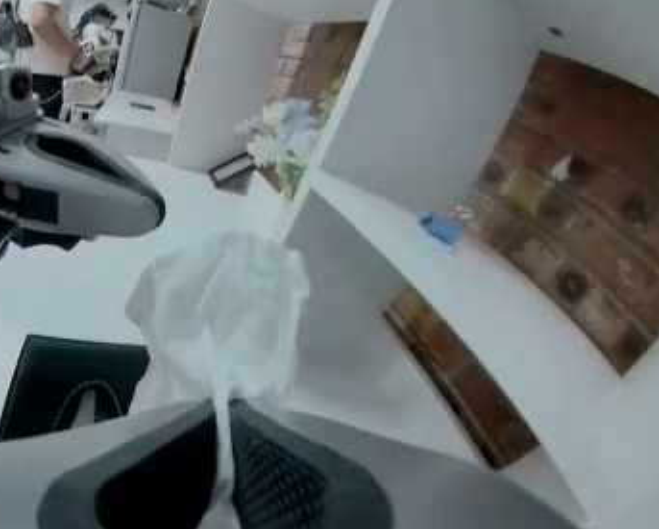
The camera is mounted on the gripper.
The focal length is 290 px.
Which of these two is further from the camera: the surface at (102, 214), the surface at (216, 85)?
Options: the surface at (216, 85) | the surface at (102, 214)
Answer:
the surface at (216, 85)
Camera-to-surface at (114, 324) range?
Options: 3.3 centimetres | 13.4 centimetres | 6.6 centimetres | 27.3 centimetres
Answer:
27.3 centimetres
I'd like the distance from the camera to the surface at (204, 343).
Options: 23.5 centimetres | 10.9 centimetres | 16.0 centimetres
Answer:
10.9 centimetres
how far away is the surface at (398, 341) from the camera in this shot
Options: 22.0 centimetres | 42.5 centimetres | 11.4 centimetres | 5.9 centimetres
Answer:
42.5 centimetres
